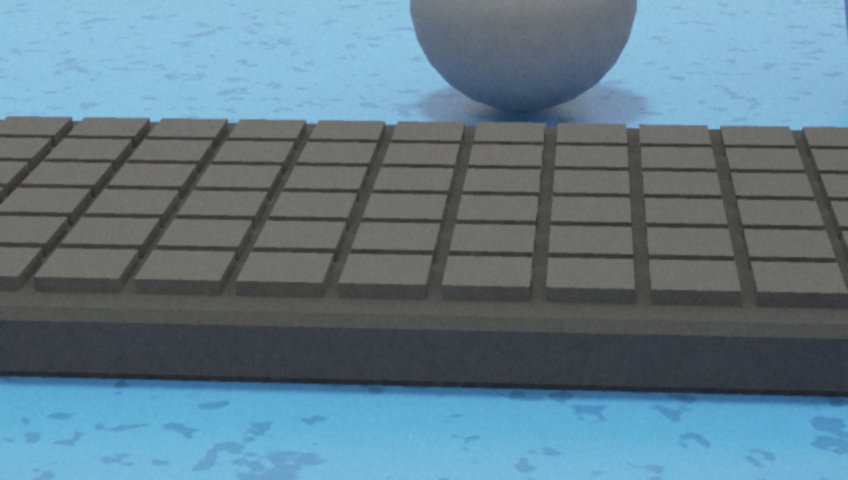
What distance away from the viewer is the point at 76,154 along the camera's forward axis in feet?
1.41

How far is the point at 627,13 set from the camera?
1.658ft

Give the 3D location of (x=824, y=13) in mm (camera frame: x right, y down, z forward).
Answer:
(134, -76, 640)

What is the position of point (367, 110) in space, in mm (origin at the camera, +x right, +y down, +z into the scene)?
(-16, -36, 528)

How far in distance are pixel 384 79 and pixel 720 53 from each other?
4.20 inches

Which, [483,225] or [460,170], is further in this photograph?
[460,170]

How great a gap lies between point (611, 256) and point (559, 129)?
87 millimetres

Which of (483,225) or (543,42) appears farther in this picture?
(543,42)

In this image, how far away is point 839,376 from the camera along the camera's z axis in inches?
13.27

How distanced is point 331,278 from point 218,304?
2.4 cm

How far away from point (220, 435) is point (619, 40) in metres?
0.22

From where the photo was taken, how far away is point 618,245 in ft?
1.21

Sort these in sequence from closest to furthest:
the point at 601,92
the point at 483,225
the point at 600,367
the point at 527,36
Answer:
the point at 600,367, the point at 483,225, the point at 527,36, the point at 601,92

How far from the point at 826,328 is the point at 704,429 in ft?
0.10

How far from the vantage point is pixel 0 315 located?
34.8cm

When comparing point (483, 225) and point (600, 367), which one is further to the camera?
point (483, 225)

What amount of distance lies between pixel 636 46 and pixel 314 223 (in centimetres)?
24.0

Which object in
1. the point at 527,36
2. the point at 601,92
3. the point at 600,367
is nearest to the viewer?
the point at 600,367

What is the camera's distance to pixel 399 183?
0.41 metres

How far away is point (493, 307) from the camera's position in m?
0.34

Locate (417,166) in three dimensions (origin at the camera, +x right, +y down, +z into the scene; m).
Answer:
(-0.001, -0.016, 0.421)

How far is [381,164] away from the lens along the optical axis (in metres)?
0.43

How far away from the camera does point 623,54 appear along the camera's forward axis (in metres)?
0.59
